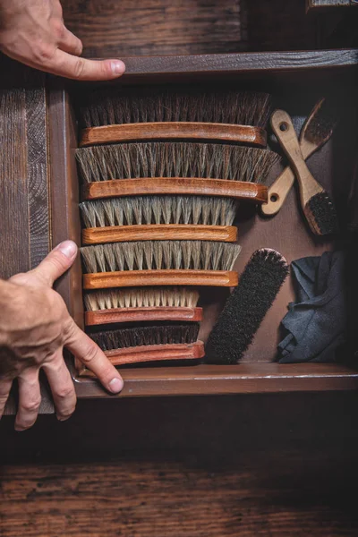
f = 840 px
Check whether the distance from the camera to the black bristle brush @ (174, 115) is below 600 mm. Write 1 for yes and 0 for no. 0
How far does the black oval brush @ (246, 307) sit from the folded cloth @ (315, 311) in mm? 80
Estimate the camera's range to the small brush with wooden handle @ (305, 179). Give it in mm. 991
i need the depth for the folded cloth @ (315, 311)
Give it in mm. 978
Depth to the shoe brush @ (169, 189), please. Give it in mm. 925
